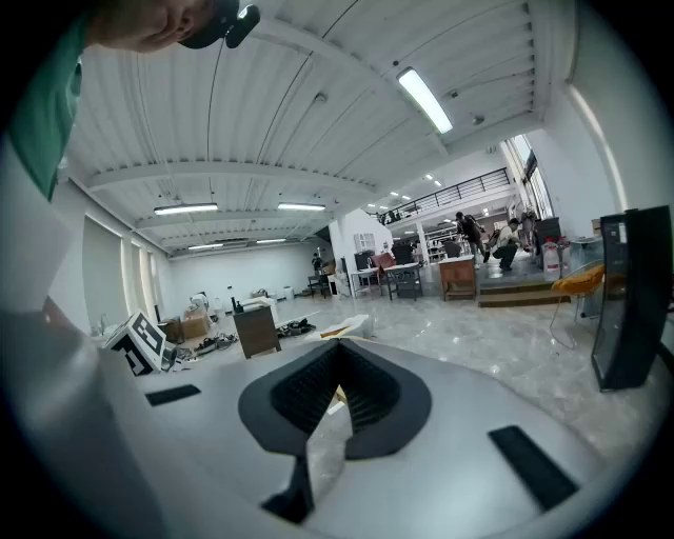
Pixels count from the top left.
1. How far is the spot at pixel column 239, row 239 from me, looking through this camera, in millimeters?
5681 millimeters
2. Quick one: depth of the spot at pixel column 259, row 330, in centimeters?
192.8 centimeters
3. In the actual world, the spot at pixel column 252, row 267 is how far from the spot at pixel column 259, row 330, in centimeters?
506.5 centimeters
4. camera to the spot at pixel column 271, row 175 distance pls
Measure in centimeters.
240.1 centimeters
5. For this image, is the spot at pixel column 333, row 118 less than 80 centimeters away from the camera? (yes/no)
no
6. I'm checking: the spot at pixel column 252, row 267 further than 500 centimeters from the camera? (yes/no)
yes
